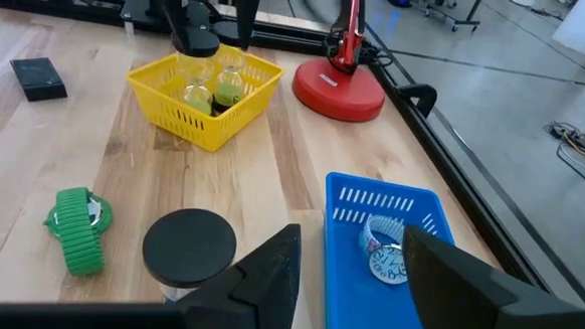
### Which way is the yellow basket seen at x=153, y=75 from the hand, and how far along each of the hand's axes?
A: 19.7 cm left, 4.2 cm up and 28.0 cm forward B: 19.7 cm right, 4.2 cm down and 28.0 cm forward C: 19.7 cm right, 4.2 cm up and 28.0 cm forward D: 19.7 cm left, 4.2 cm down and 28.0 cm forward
A

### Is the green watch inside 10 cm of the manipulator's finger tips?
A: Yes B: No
B

